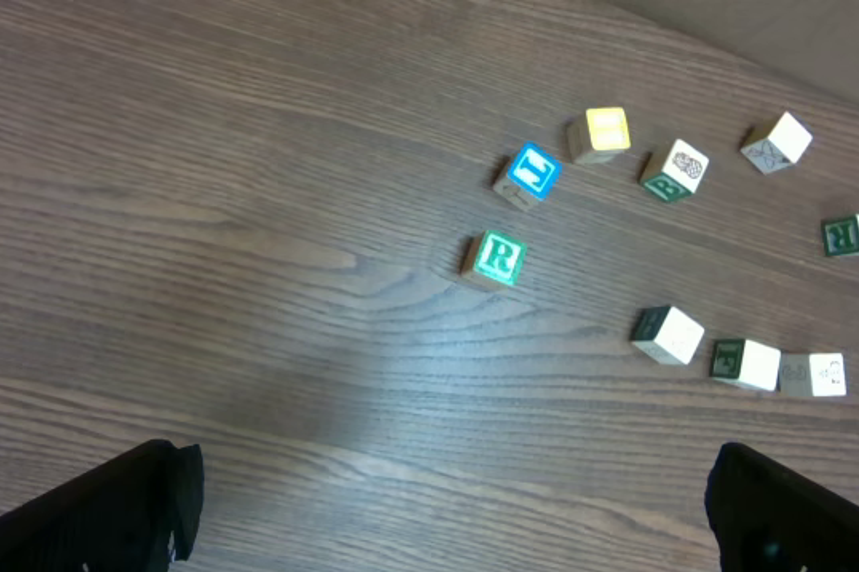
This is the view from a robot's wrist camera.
Judging by the camera image, is 'the gripper is not to the left of the blue-lettered cube at pixel 524,182' false or true?
false
Which side should I shove the yellow cube at pixel 599,128 from, right or left, so it slides out of the frame across the more distant side edge?
right
To fix the centring error on the yellow cube at pixel 599,128, should the camera be rotated right or left?
right
